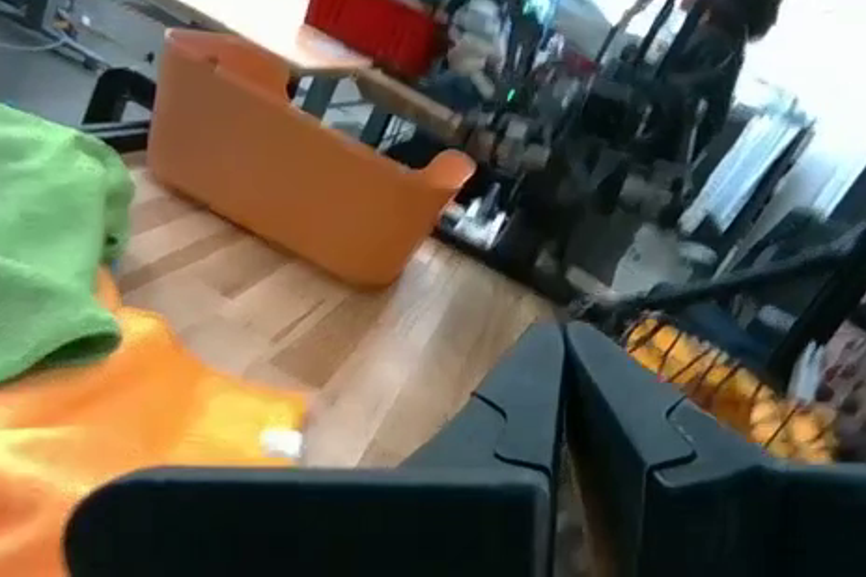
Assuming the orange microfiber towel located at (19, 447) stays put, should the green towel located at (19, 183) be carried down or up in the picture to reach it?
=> Down.
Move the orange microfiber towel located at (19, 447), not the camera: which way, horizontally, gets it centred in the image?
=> Right.
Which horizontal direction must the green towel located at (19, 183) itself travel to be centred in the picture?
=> Right.
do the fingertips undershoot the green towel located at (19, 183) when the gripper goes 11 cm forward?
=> Yes.
